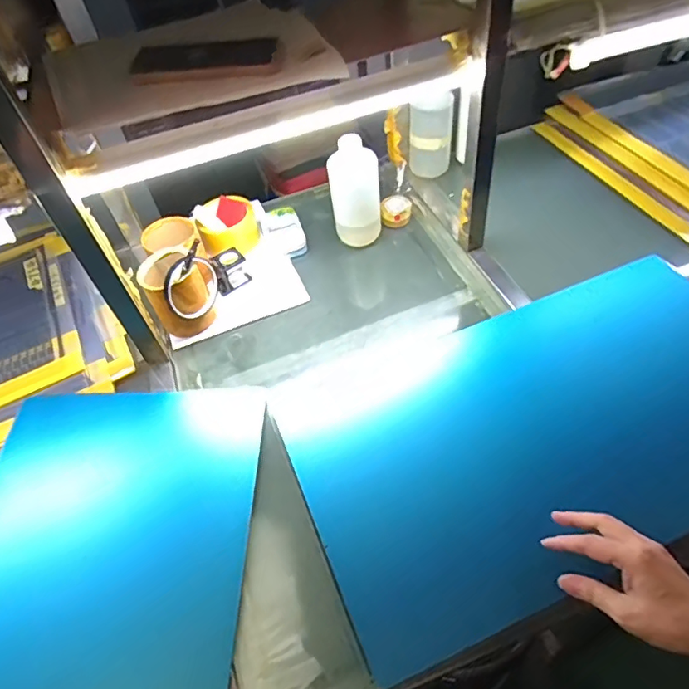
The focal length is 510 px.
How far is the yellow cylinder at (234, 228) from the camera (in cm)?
85.2
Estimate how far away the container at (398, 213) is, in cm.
86.3
